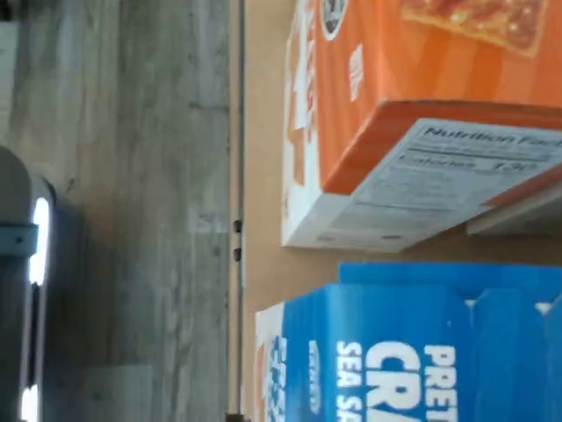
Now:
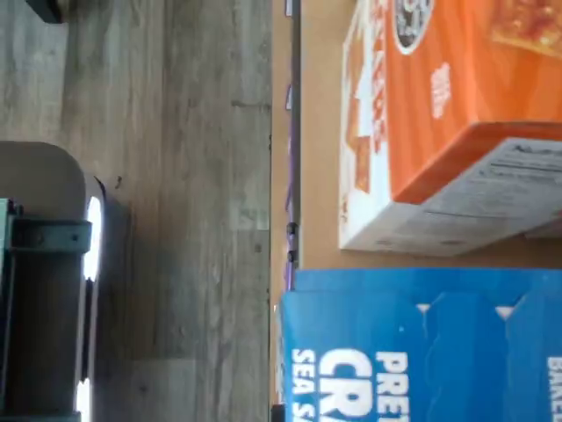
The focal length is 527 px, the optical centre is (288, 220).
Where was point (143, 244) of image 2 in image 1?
[97, 249]
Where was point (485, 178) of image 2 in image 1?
[406, 165]
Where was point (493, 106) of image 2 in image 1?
[401, 85]
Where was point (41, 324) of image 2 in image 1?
out of view
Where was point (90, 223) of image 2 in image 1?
[37, 225]
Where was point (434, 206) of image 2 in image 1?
[363, 196]
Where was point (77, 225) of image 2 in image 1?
[22, 227]
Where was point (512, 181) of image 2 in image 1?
[434, 168]
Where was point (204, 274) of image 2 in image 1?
[160, 279]
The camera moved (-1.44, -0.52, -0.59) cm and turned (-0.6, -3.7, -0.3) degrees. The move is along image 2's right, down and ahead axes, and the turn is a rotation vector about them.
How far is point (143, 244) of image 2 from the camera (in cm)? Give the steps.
Match in image 1: (97, 249)
Lens distortion: small
With the camera's turn undone = (97, 249) rotated by (0.6, 3.7, 0.3) degrees = (135, 242)
Shift in x = 135 - 143 = -8 px, too small to triangulate
Estimated depth ≈ 104.2 cm
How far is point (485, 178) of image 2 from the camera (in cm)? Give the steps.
Match in image 1: (406, 165)
Lens distortion: small
With the camera's turn undone = (406, 165) rotated by (0.6, 3.7, 0.3) degrees = (443, 159)
Shift in x = 443 - 485 = -42 px
Pixels from centre = 443 - 288 = 155 px
Depth = (focal length · move right - pixels from centre · move ahead) / shift = (527 · (-1.44) - 155 · (-0.59)) / (-42) = (-758.88 - (-91.45)) / (-42) = -667.43 / (-42) = 15.9 cm
